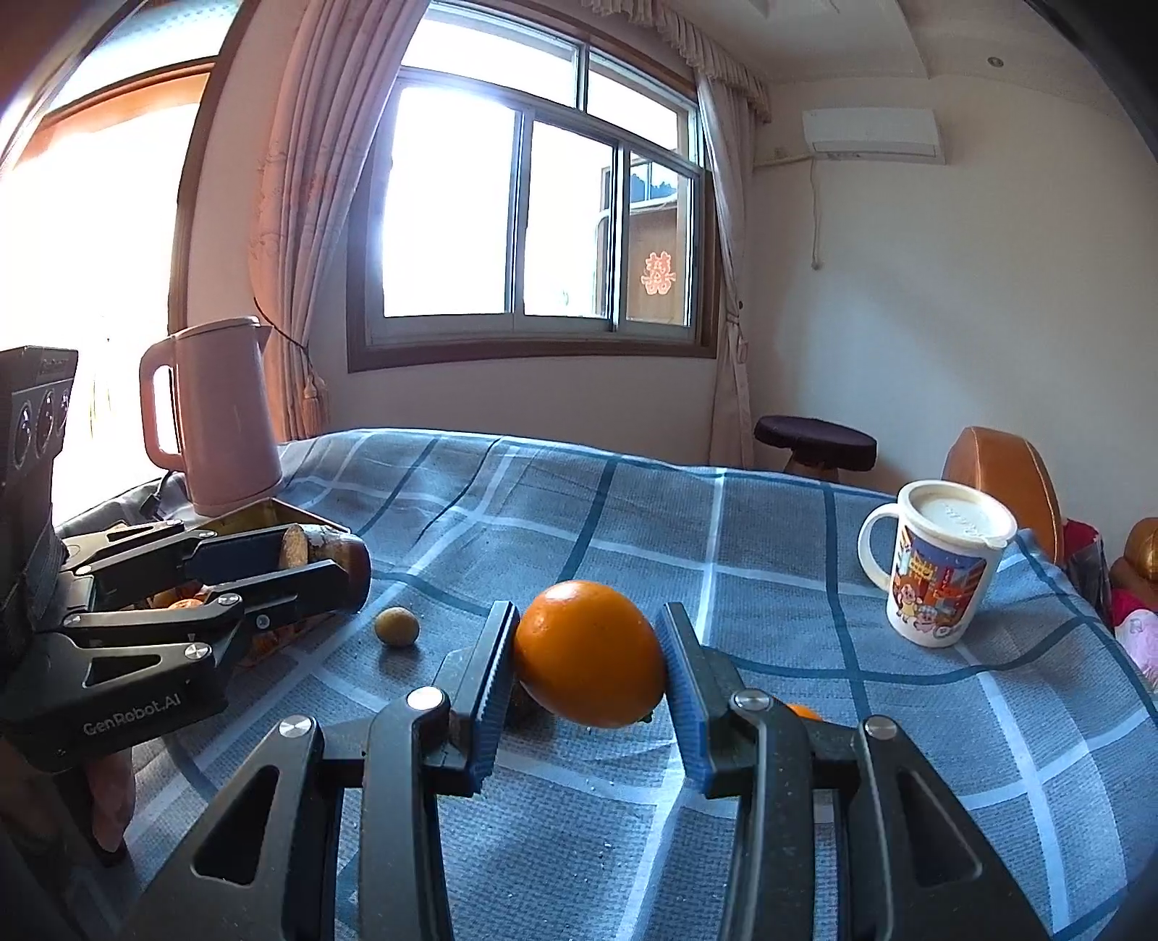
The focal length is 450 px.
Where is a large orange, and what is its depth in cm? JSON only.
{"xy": [588, 658], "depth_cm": 9.4}
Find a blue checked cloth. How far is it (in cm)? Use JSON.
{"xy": [585, 837], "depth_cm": 13.9}
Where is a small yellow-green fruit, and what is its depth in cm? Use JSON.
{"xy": [396, 625], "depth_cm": 24.0}
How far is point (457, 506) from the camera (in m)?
0.40
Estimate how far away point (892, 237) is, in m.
1.55
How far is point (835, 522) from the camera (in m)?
0.34
